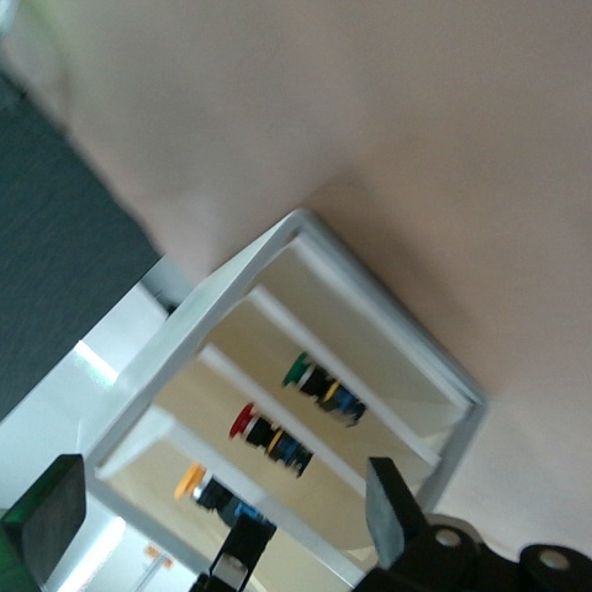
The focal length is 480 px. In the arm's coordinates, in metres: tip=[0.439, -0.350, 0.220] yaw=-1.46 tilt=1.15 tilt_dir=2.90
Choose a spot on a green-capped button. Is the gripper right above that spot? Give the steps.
Green-capped button: pixel (299, 370)
Where the gripper would land: (500, 105)
Error right in the image ≈ -0.035 m
Error up in the image ≈ -0.253 m
Image right, in the arm's axes = (cos(yaw), sin(yaw)) = (cos(-1.46), sin(-1.46)) = (0.111, -0.994)
Image up, in the arm's axes = (-sin(yaw), cos(yaw)) = (0.994, 0.111)
Move = error right · image right + error up · image up = -0.035 · (0.111, -0.994) + (-0.253) · (0.994, 0.111) = (-0.255, 0.007) m
Target = tip + move = (0.439, -0.350) + (-0.255, 0.007) = (0.184, -0.343) m
Length of the move = √((-0.255)² + 0.007²) = 0.255 m
Lined up (within 0.02 m)? 0.255 ≥ 0.02, so no
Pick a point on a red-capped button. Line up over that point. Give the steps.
Red-capped button: pixel (244, 421)
Where the gripper would land: (500, 105)
Error right in the image ≈ -0.051 m
Error up in the image ≈ -0.275 m
Image right, in the arm's axes = (cos(yaw), sin(yaw)) = (cos(-1.46), sin(-1.46)) = (0.111, -0.994)
Image up, in the arm's axes = (-sin(yaw), cos(yaw)) = (0.994, 0.111)
Move = error right · image right + error up · image up = -0.051 · (0.111, -0.994) + (-0.275) · (0.994, 0.111) = (-0.279, 0.020) m
Target = tip + move = (0.439, -0.350) + (-0.279, 0.020) = (0.160, -0.330) m
Length of the move = √((-0.279)² + 0.020²) = 0.280 m
Lined up before moving (within 0.02 m)? 0.280 ≥ 0.02, so no
